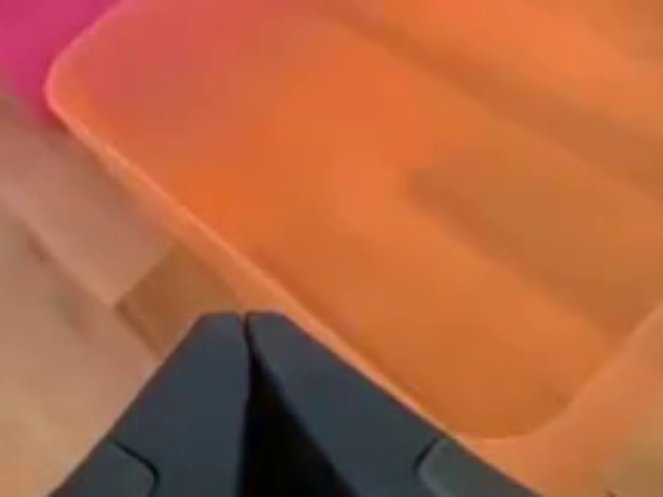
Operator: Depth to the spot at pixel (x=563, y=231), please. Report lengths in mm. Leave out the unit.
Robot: 311
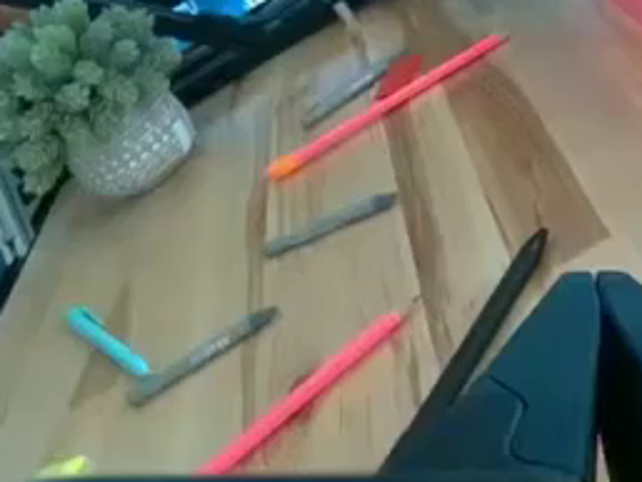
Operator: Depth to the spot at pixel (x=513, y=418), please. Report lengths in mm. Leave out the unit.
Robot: 66
